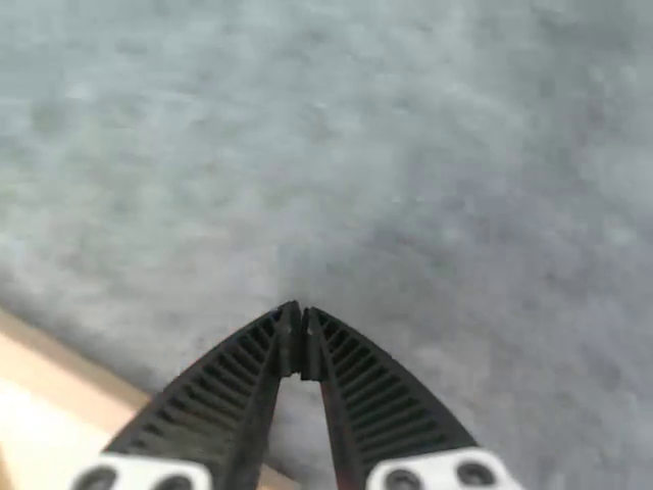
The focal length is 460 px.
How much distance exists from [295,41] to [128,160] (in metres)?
0.050

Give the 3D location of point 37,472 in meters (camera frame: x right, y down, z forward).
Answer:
(-0.079, 0.060, 0.121)

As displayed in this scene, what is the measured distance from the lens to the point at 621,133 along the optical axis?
0.394 feet

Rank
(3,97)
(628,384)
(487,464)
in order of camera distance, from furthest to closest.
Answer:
(628,384) → (3,97) → (487,464)

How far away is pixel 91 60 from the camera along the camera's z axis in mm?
108

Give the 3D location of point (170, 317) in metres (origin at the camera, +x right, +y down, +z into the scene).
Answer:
(-0.043, 0.019, 0.120)

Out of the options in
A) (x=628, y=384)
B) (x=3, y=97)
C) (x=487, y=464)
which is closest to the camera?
(x=487, y=464)

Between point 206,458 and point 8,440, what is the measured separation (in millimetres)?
77

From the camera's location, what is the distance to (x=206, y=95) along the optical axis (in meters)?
0.111

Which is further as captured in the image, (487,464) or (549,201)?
(549,201)

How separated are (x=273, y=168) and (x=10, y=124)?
2.47 inches

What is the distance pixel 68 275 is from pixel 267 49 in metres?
0.075

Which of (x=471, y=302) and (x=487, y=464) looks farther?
(x=471, y=302)

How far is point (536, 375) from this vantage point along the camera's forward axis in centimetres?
13.0

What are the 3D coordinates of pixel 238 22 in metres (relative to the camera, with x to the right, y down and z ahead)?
(-0.023, -0.052, 0.109)

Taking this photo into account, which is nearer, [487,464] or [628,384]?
[487,464]

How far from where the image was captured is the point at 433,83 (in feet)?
0.375

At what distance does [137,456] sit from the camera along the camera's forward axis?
0.076 m

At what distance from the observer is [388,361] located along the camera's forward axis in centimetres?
10.4

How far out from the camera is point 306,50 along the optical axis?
0.111m

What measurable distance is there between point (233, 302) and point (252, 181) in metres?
0.032

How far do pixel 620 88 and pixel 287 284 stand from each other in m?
0.099

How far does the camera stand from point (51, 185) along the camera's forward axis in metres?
0.112
